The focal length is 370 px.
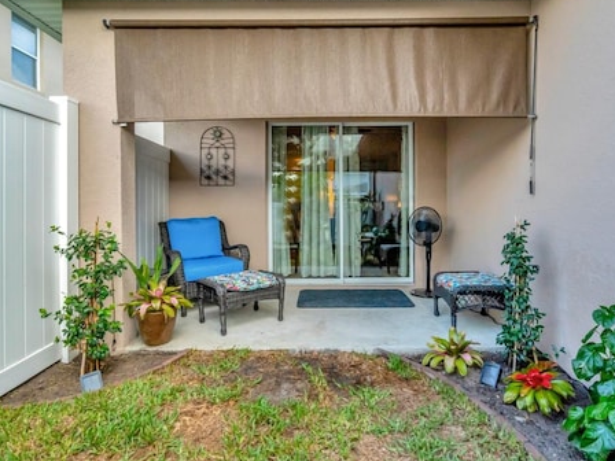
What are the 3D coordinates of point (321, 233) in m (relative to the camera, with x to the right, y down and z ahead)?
(0.23, 0.04, 5.75)

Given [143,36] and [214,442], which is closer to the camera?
[214,442]

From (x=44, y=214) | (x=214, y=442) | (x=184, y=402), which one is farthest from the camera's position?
(x=44, y=214)

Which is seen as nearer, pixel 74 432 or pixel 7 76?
pixel 74 432

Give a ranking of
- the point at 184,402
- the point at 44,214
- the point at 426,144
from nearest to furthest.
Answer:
the point at 184,402 → the point at 44,214 → the point at 426,144

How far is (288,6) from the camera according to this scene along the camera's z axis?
303cm

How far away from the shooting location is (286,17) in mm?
3030

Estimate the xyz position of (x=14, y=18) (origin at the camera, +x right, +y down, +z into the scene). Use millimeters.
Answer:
(-4718, -3429, 5833)

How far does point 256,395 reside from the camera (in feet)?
8.42

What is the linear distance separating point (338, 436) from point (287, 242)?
12.5 feet

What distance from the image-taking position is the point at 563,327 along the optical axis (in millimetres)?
2782

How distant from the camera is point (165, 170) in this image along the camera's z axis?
516 centimetres

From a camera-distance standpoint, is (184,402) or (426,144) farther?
(426,144)

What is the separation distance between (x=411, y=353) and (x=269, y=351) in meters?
1.21

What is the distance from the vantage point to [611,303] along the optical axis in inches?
90.0

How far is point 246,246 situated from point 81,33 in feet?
9.97

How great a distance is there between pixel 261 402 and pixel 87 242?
175cm

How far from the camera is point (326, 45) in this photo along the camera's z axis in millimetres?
3017

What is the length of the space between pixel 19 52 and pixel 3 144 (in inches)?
199

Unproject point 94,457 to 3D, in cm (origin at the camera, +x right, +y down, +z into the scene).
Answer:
(-109, 115, 200)

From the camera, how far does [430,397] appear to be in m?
2.53

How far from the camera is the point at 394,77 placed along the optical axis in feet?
9.90

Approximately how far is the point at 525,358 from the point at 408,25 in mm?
2778
